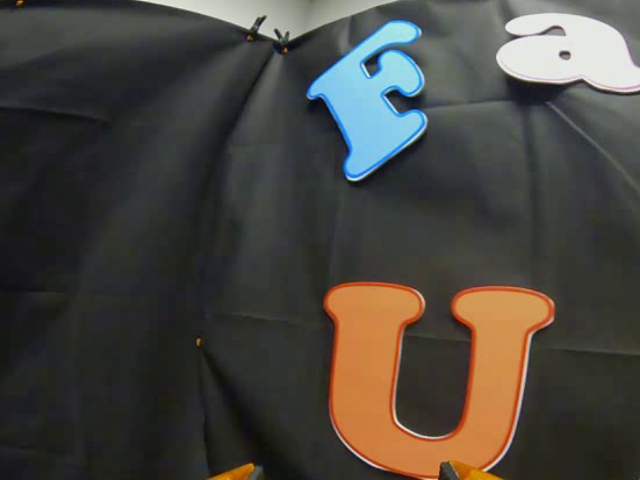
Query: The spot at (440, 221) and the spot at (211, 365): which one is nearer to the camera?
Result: the spot at (440, 221)
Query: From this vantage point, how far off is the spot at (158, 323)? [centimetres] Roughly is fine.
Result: around 61cm
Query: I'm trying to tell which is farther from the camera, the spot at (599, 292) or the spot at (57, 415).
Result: the spot at (57, 415)
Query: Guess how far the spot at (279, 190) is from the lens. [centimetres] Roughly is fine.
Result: around 63cm
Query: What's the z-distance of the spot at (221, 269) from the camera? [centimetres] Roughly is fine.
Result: around 65cm
